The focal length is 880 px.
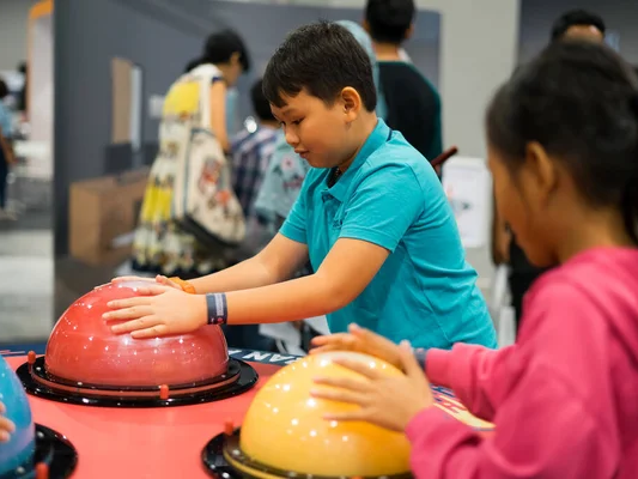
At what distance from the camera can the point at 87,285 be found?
5082mm

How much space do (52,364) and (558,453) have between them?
1.07 m

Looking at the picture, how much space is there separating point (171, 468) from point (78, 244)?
4.04 meters

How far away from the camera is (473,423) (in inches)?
58.4

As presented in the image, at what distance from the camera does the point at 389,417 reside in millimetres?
1092

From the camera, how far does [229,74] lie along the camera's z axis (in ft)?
13.3

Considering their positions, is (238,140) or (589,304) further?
(238,140)

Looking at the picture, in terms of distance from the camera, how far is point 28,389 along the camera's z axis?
5.24 ft

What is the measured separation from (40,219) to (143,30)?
21.9 ft

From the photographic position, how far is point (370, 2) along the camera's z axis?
3.15 metres

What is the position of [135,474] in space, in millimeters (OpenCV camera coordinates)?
(-254, 326, 1219)

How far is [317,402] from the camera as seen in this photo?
47.1 inches

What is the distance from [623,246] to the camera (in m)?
1.00

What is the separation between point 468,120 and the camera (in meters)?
5.37

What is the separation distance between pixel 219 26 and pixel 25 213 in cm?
711

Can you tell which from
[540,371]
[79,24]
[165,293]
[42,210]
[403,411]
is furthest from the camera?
[42,210]

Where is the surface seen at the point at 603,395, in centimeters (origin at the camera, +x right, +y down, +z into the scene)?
(28, 16, 88)

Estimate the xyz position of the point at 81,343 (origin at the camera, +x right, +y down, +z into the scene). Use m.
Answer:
(-0.43, 0.19, 1.58)

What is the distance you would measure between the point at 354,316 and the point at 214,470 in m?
0.66

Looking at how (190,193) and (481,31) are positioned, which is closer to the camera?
(190,193)

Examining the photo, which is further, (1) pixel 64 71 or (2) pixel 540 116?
(1) pixel 64 71

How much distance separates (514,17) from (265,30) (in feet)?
4.99

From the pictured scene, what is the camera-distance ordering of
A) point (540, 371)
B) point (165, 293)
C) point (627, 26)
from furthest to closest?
point (627, 26) > point (165, 293) > point (540, 371)
